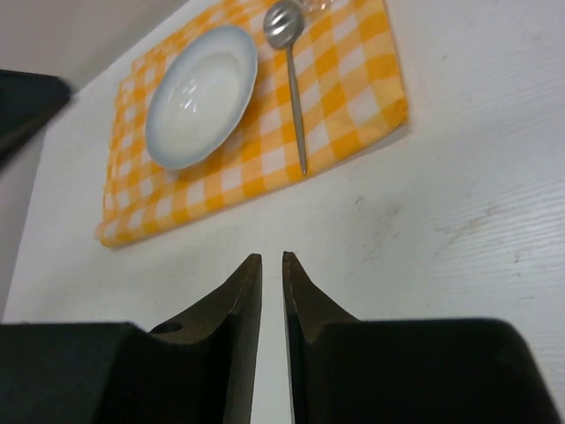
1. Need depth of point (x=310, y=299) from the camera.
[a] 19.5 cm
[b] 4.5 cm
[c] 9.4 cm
c
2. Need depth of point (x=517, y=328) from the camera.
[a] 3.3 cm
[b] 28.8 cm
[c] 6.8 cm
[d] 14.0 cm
a
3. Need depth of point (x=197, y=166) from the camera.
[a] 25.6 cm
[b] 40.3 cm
b
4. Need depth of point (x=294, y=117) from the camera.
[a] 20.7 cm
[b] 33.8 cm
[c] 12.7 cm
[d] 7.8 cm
b
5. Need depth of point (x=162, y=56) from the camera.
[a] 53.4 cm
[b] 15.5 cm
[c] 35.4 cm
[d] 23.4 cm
a
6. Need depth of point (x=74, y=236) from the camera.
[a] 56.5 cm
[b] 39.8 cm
a
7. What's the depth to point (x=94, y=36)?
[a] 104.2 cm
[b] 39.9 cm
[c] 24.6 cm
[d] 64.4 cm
d
